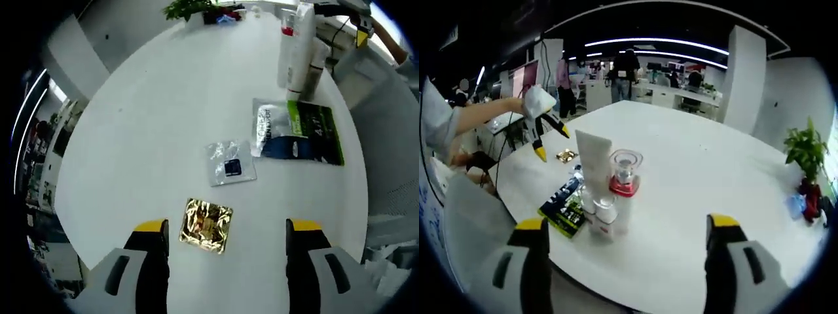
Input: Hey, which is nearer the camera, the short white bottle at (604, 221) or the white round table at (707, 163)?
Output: The short white bottle is closest.
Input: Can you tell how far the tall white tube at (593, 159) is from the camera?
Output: 0.180 m from the camera.
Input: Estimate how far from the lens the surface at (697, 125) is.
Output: It's about 0.766 m away.
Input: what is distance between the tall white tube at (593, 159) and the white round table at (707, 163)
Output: That's roughly 0.425 m.
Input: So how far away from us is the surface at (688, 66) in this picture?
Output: Roughly 3.872 m from the viewpoint.
